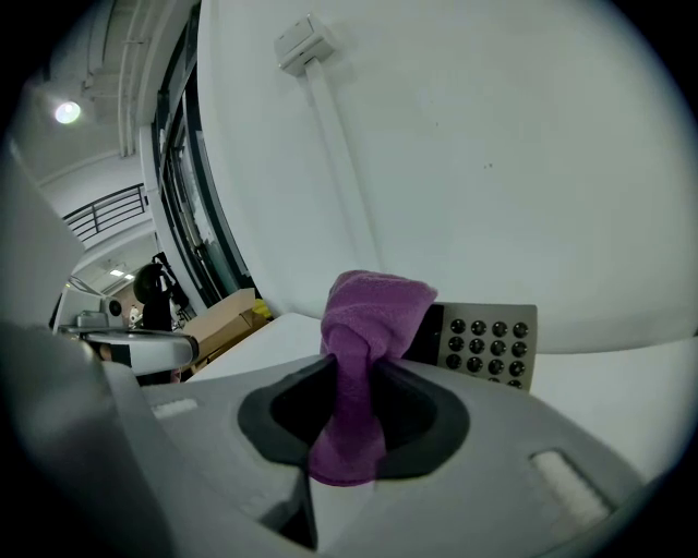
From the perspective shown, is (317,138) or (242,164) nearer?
(317,138)

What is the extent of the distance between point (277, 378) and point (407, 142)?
0.26 metres

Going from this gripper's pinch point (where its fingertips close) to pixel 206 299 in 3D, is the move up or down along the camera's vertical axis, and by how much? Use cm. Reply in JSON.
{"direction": "down", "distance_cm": 39.5}

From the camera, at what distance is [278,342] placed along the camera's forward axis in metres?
0.31

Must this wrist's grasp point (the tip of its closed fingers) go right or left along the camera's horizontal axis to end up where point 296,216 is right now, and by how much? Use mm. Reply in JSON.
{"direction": "left", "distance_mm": 98}

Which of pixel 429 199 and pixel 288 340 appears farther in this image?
pixel 288 340

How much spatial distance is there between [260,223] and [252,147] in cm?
17.0

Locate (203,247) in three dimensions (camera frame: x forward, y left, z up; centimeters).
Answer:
(152.7, 172.3, 32.7)

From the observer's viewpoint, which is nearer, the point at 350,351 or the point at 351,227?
the point at 350,351

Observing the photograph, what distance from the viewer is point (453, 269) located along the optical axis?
0.20 meters

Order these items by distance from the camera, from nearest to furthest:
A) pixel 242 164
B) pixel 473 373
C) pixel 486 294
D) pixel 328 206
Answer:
pixel 473 373 → pixel 486 294 → pixel 328 206 → pixel 242 164

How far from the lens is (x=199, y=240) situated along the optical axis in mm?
1490

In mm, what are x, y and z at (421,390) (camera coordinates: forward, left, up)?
(61, -31, -51)

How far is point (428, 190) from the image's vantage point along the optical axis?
180mm

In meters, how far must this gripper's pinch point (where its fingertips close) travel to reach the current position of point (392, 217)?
0.18

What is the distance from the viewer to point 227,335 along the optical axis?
13.81 inches

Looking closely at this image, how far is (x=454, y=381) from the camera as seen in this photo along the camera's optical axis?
0.203 ft

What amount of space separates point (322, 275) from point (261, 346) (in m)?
0.20

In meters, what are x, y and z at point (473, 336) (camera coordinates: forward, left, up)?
(0.089, -0.079, -0.039)

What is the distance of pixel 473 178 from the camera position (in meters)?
0.15

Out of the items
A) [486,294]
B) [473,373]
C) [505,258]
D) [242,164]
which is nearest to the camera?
[473,373]

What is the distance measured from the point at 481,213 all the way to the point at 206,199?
63.53 inches

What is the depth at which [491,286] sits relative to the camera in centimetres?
18.4

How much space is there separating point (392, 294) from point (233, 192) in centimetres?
44.5

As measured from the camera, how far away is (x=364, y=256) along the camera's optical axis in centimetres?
26.5

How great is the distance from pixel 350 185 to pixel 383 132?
0.282ft

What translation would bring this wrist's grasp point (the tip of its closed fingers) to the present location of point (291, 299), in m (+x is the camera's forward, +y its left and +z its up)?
(0.298, 0.145, -0.006)
